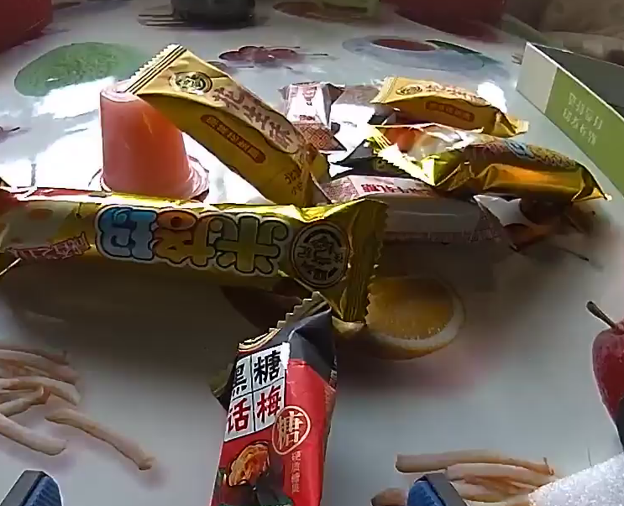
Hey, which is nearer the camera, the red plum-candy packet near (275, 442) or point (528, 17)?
The red plum-candy packet near (275, 442) is closer to the camera.
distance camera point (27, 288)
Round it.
15 cm from the camera.
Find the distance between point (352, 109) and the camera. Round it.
27 cm or so.
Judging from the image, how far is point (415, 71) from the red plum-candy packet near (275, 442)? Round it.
Roughly 29 cm in a straight line.
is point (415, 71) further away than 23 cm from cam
Yes.
